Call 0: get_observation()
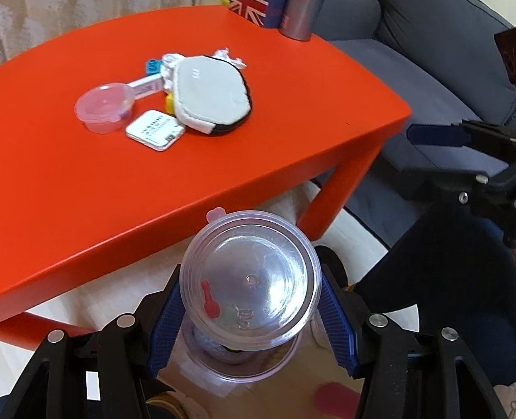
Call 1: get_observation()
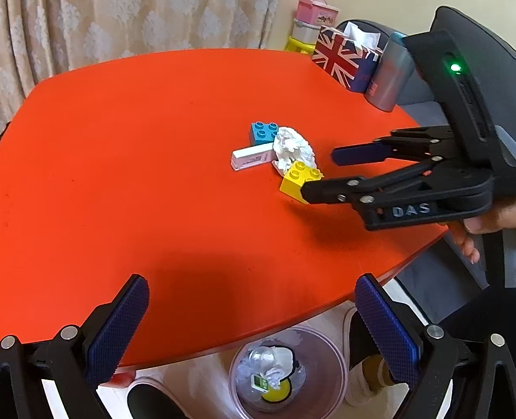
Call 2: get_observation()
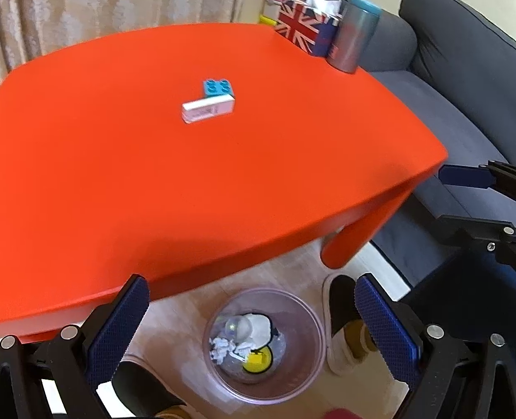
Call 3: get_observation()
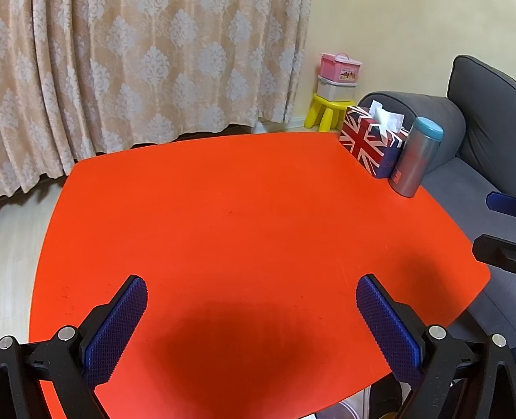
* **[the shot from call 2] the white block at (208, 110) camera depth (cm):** 25.1
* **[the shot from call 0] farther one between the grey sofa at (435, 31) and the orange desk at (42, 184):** grey sofa
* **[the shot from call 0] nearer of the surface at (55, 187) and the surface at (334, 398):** surface at (55, 187)
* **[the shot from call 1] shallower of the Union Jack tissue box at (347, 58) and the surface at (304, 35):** Union Jack tissue box at (347, 58)
